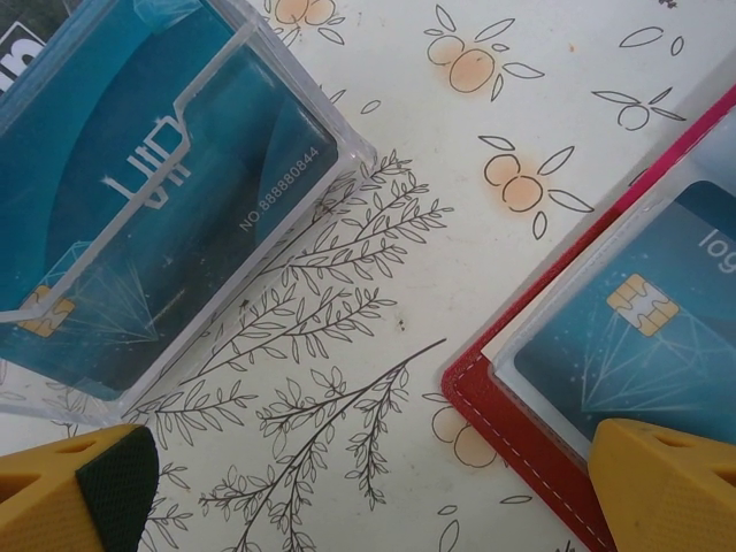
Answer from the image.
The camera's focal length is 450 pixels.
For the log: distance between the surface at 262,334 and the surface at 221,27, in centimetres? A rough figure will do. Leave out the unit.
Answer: 7
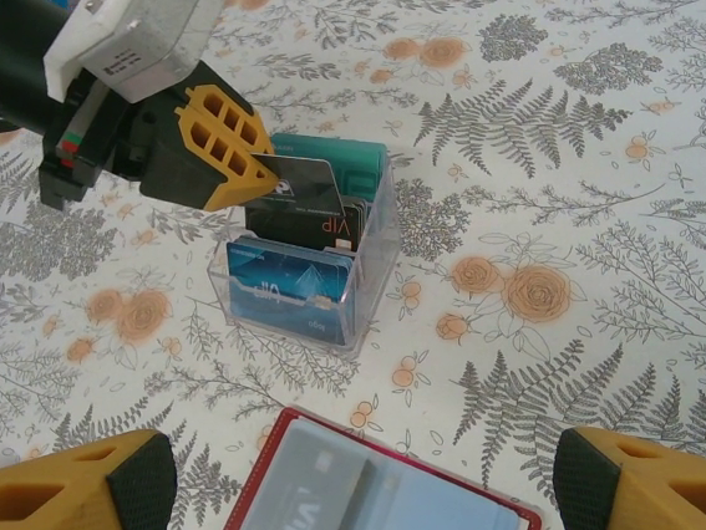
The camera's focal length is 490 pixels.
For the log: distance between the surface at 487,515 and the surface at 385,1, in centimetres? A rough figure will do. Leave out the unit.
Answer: 48
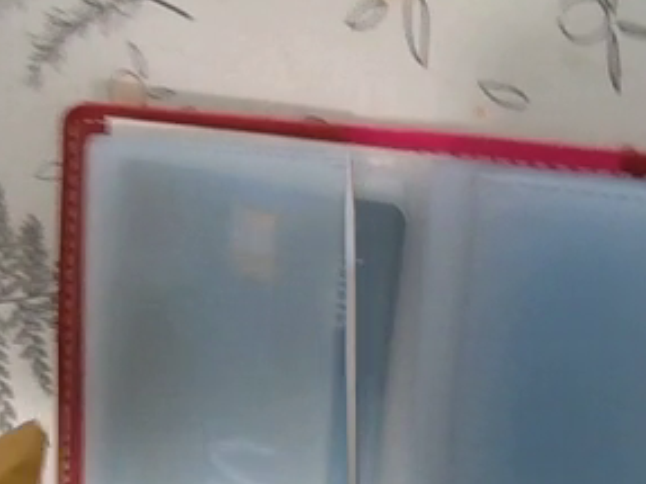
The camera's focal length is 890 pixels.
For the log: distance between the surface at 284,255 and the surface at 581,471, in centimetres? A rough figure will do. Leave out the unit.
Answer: 5
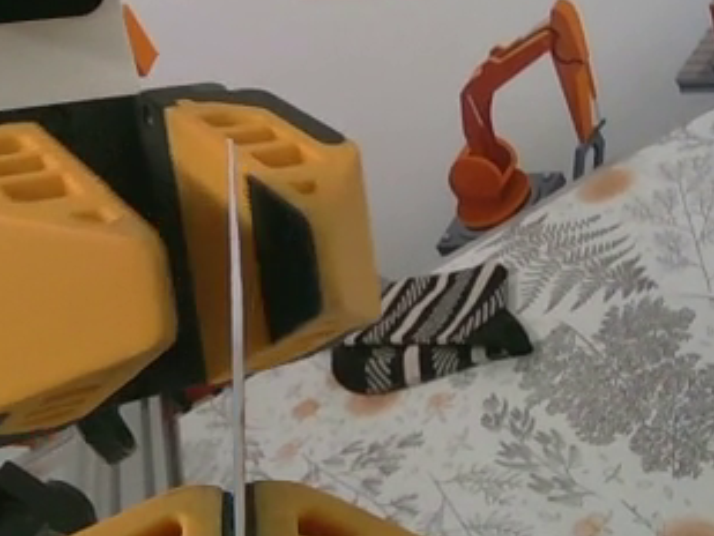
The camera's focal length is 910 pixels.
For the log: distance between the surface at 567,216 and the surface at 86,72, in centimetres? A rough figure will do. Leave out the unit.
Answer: 55
